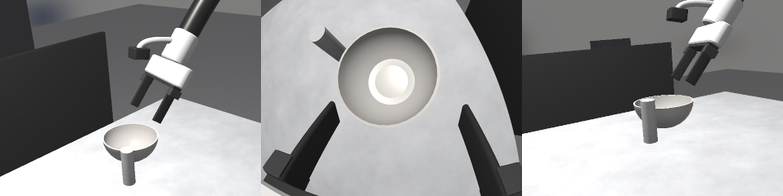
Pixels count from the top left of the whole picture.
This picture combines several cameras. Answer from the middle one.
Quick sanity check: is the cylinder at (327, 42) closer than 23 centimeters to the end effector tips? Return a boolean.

True

